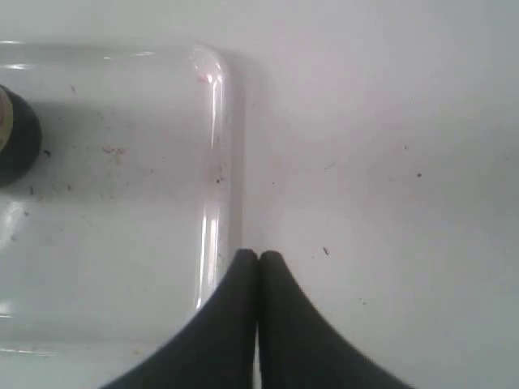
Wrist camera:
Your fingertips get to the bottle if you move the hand 134 millimeters left, 17 millimeters up and 127 millimeters forward.
